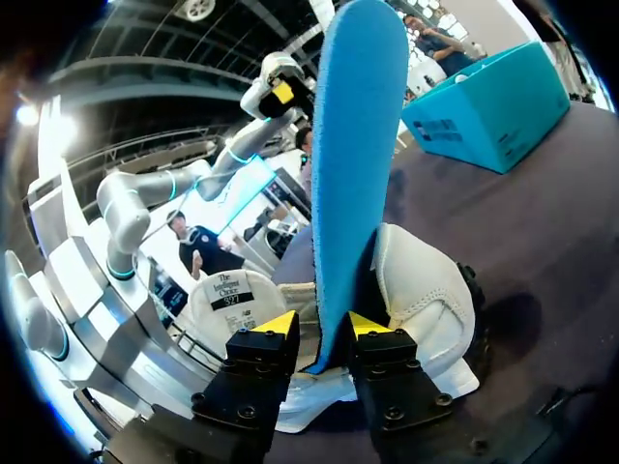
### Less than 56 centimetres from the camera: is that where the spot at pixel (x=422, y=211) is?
Yes

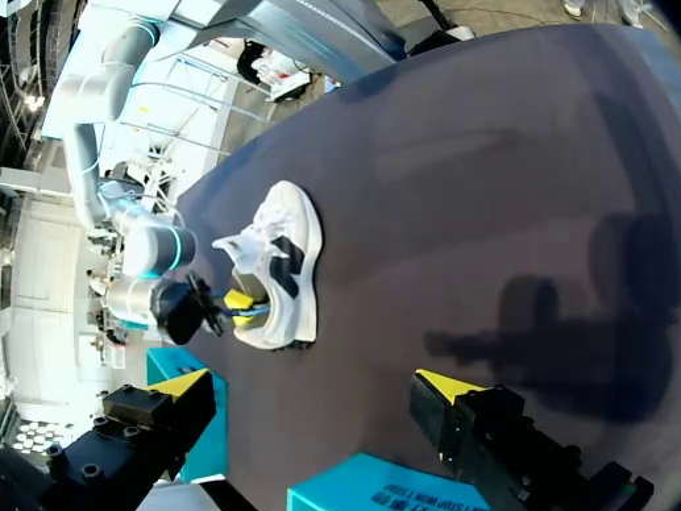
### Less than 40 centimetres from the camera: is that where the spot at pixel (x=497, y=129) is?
Yes

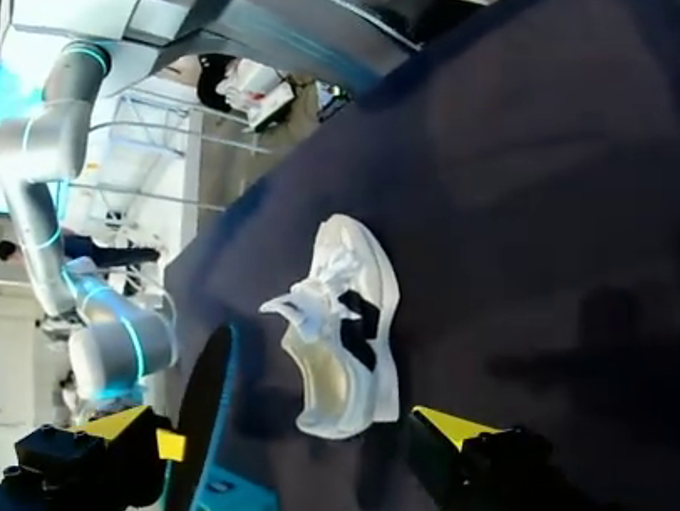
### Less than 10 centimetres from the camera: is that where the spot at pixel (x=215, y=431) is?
No

